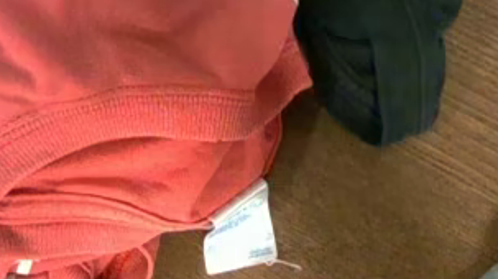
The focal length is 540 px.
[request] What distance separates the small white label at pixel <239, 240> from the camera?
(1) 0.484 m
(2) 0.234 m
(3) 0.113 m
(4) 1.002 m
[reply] 2
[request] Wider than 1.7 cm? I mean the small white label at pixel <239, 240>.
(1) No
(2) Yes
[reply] 2
